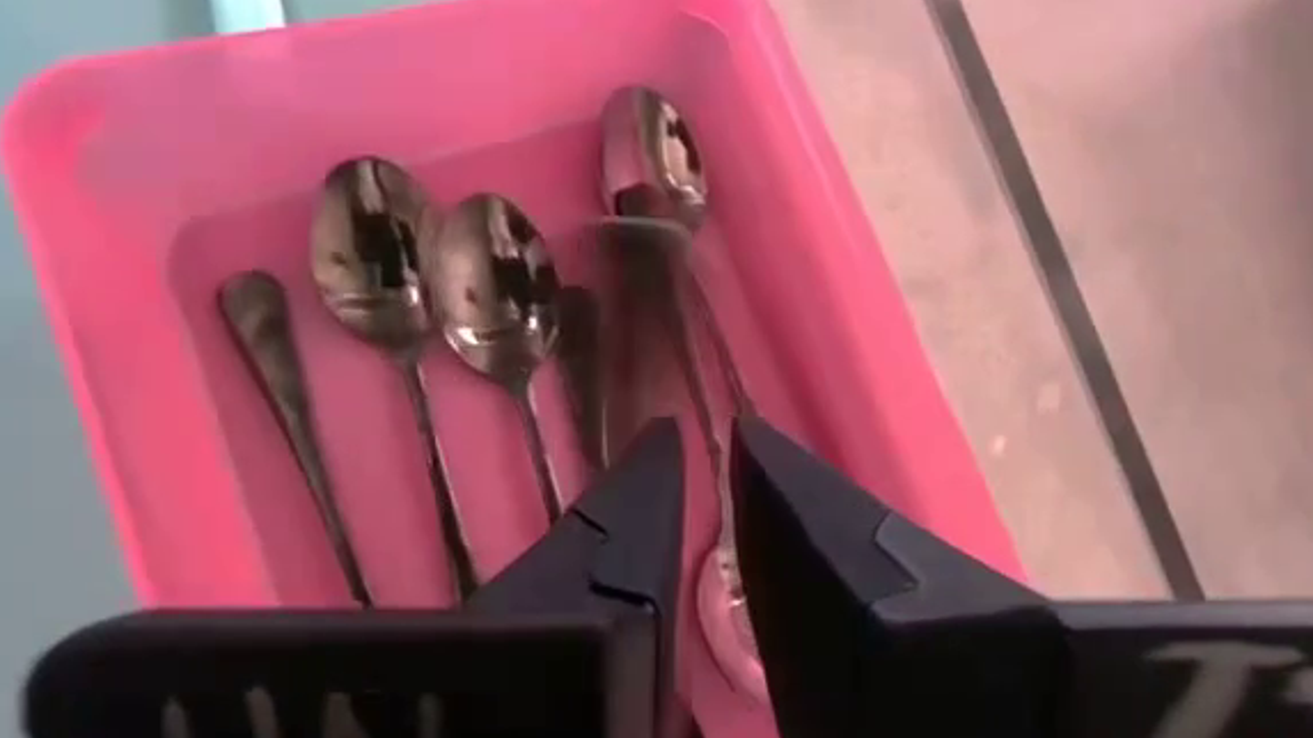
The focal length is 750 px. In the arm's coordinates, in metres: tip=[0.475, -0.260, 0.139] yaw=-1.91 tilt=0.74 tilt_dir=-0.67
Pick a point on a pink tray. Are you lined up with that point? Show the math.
Pink tray: pixel (175, 143)
Where the gripper would land if lowered straight down: (577, 530)
Gap right in the picture ≈ -0.109 m
Gap up in the picture ≈ 0.083 m
Picture right, in the arm's axes = (cos(yaw), sin(yaw)) = (cos(-1.91), sin(-1.91)) = (-0.333, -0.943)
Picture up, in the arm's axes = (-sin(yaw), cos(yaw)) = (0.943, -0.333)
Move = gap right · picture right + gap up · picture up = -0.109 · (-0.333, -0.943) + 0.083 · (0.943, -0.333) = (0.115, 0.075) m
Goal = tip + move = (0.475, -0.260) + (0.115, 0.075) = (0.590, -0.185) m
Length of the move = √(0.115² + 0.075²) = 0.137 m
Lined up (within 0.02 m)? 0.137 ≥ 0.02, so no
